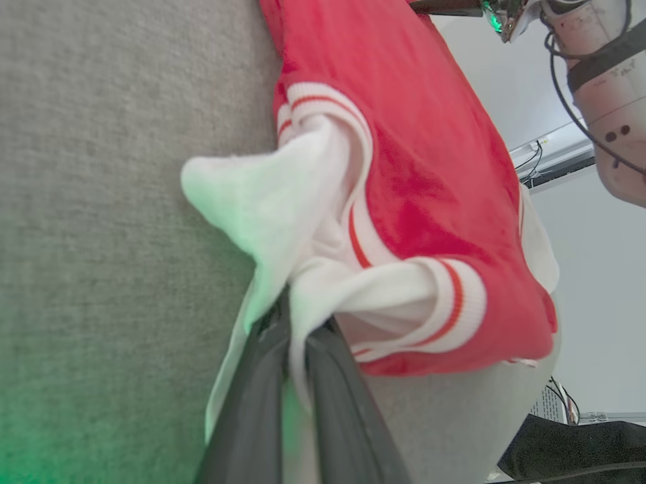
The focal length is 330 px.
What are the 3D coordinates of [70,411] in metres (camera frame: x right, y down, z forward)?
(-0.050, 0.034, 0.062)

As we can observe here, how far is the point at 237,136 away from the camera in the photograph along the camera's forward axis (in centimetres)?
9.7

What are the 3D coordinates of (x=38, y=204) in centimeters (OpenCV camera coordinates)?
(-5.7, -0.7, 6.2)

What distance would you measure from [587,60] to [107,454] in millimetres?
362

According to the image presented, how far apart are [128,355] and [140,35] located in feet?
0.264

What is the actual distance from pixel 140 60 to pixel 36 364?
0.074m

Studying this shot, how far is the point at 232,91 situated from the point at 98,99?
0.038m

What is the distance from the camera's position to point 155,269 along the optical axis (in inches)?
3.00

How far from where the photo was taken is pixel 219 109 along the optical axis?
0.308 feet

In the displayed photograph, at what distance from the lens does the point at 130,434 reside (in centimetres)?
6.9

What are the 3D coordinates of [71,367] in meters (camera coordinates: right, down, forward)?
(-0.051, 0.025, 0.063)

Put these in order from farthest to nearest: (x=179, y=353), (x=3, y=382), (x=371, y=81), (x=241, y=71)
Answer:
(x=371, y=81), (x=241, y=71), (x=179, y=353), (x=3, y=382)

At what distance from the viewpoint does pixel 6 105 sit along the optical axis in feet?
0.196

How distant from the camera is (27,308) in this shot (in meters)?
0.059

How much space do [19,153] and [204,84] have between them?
1.96 inches

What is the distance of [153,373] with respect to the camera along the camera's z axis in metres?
0.074

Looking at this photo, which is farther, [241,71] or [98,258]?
[241,71]

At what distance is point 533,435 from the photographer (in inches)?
31.17

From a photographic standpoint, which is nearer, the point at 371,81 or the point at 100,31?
the point at 100,31

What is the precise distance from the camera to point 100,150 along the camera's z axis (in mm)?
71

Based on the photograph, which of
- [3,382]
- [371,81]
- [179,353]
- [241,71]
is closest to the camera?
[3,382]

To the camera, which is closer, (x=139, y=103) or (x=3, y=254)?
(x=3, y=254)

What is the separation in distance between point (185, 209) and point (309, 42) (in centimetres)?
7.8
